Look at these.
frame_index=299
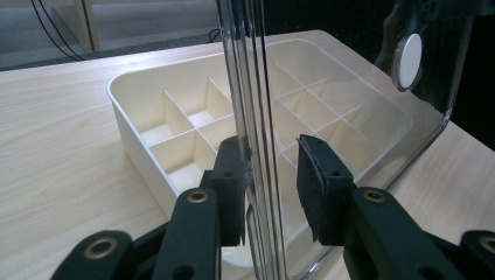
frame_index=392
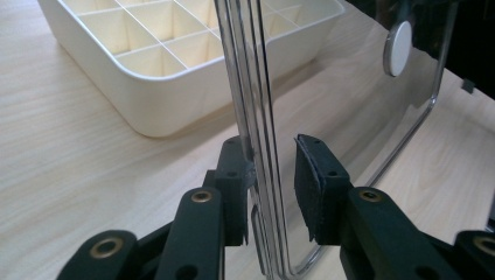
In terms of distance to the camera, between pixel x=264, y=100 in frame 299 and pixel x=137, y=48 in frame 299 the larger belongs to pixel x=137, y=48 in frame 299.
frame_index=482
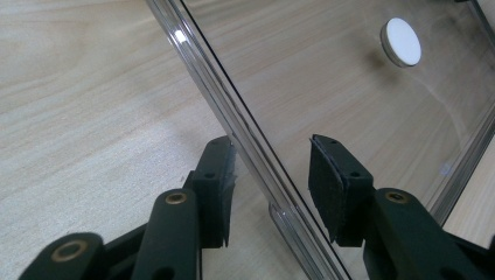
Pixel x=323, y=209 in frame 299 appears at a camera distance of 77 millimetres.
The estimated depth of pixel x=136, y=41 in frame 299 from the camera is 1445 millimetres.
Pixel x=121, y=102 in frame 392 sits 211 millimetres from the camera.
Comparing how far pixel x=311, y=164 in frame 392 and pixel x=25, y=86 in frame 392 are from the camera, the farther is pixel x=25, y=86 in frame 392.
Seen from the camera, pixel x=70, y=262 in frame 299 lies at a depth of 52 millimetres.
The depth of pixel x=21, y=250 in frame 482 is 89 millimetres.
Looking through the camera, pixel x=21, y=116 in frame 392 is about 208 millimetres away.
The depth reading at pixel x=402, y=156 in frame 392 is 303 millimetres.
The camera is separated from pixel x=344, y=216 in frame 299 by 77 millimetres.
